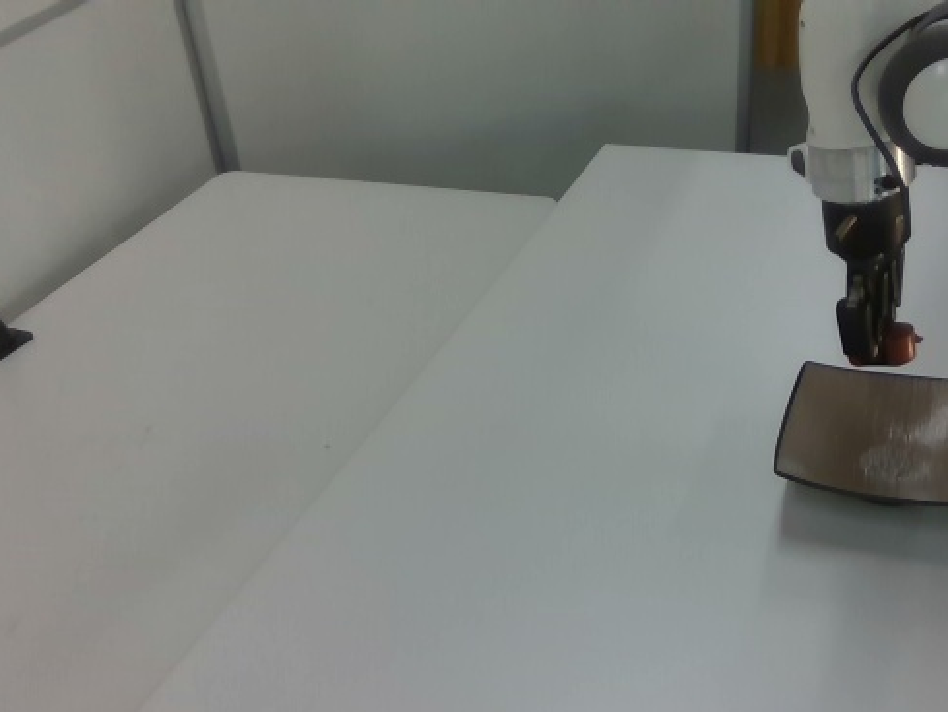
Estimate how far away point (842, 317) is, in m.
1.06
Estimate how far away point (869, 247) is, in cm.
104.1
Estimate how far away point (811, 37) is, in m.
0.96
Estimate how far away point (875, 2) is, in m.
0.93
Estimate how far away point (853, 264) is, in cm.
105.5
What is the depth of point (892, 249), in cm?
104.4
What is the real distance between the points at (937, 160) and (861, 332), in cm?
22.3
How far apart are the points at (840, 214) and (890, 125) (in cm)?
14.5
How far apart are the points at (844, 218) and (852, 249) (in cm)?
2.9
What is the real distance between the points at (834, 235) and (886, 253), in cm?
4.8
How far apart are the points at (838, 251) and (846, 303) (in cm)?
4.8
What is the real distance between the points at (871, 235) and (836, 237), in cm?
3.2
